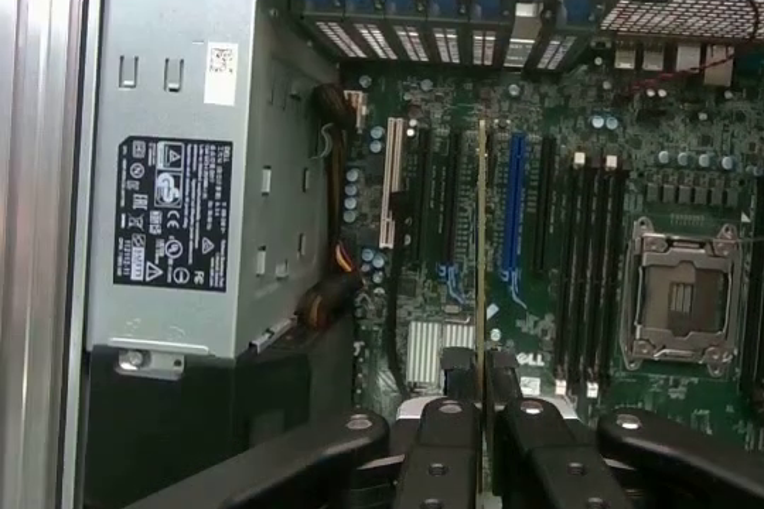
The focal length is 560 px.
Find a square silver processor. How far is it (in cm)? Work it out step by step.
Position in the image: (684, 280)
Opposite edges: (676, 361), (687, 237)
Size in the image = sqrt((687 - 676)^2 + (361 - 237)^2) = 124 px
Physical size: about 8.3 cm
Distance = focal length * physical size / size in the image = 560 * 8.3 / 124 = 37.5 cm
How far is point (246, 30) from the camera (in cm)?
23.2
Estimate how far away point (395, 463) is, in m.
0.096
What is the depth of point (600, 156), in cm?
36.6
